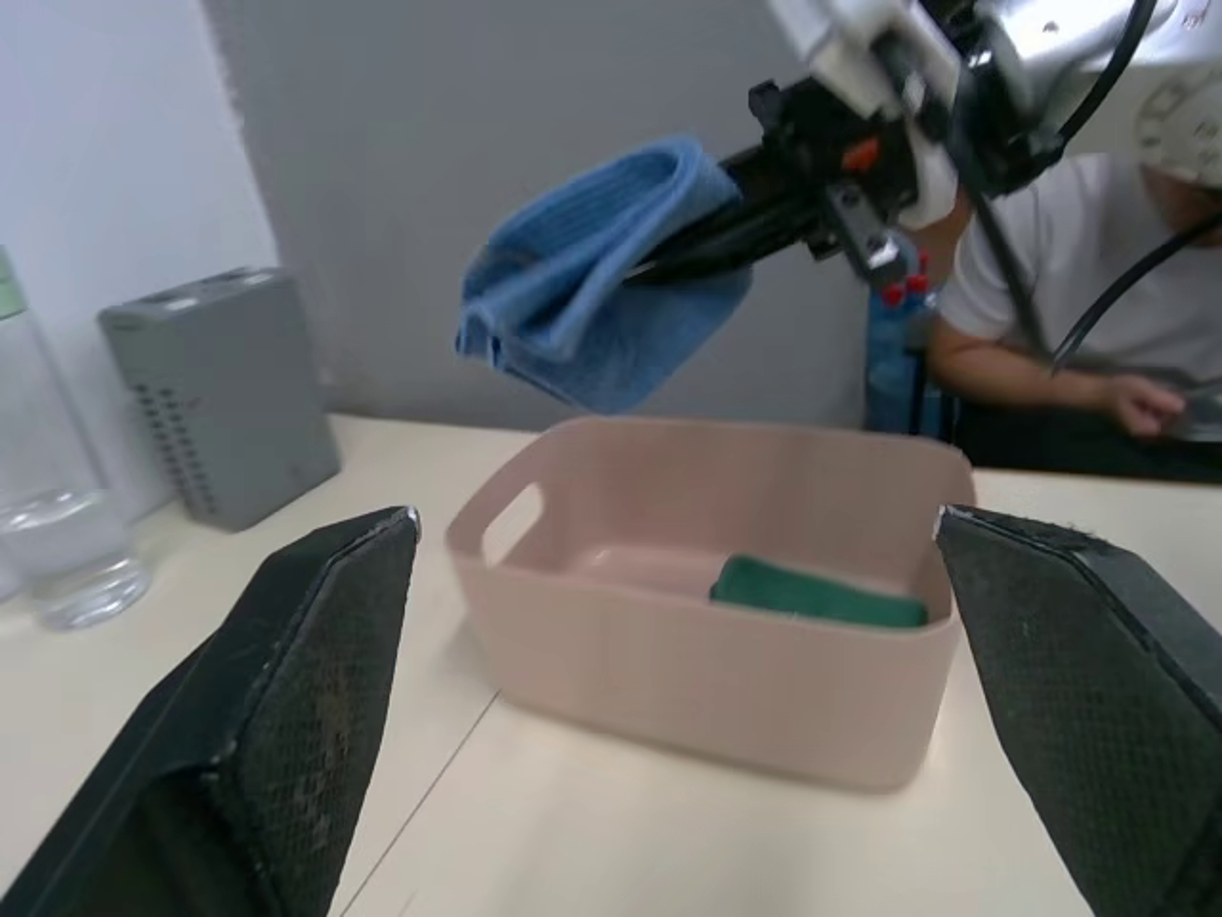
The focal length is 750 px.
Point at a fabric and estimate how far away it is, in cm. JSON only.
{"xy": [554, 319], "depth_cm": 25.4}
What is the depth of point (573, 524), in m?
0.47
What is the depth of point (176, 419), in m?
0.56
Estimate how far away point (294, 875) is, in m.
0.06
